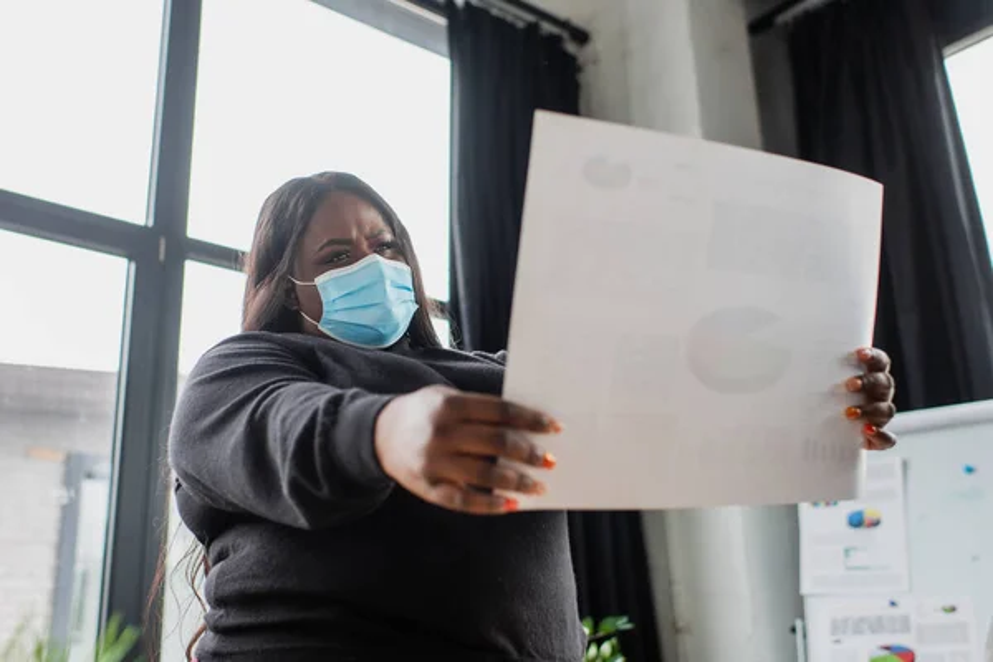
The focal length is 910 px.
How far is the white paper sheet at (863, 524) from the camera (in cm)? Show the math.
Opposite edges: (873, 456), (872, 592)
Physical span: about 30.1 cm
Span in pixels = sqrt((873 - 872)^2 + (592 - 456)^2) = 136 px
Depth = focal length * physical span / span in pixels = 910 * 30.1 / 136 = 201.4 cm
